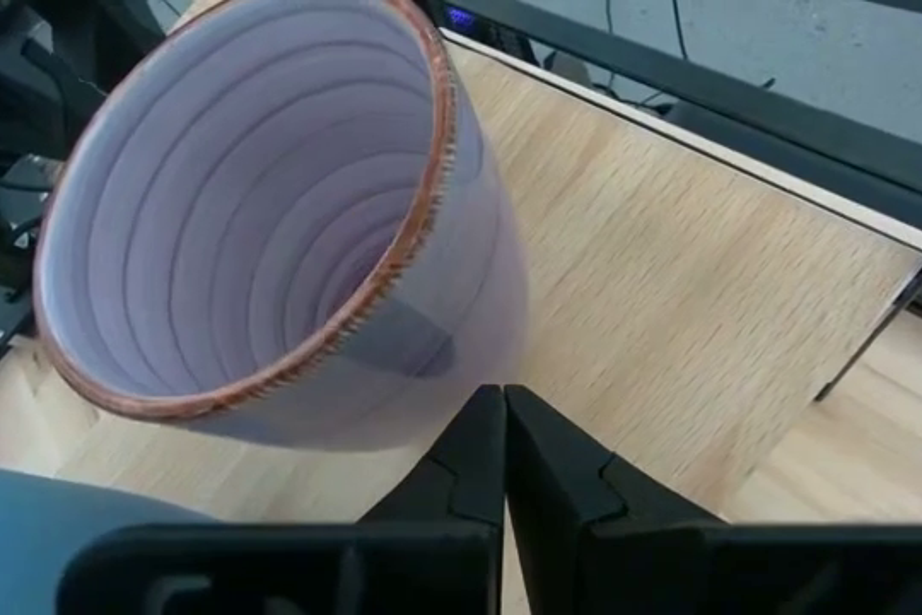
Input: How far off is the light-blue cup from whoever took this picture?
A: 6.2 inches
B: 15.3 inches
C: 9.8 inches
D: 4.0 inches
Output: D: 4.0 inches
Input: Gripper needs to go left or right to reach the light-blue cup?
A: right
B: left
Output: B: left
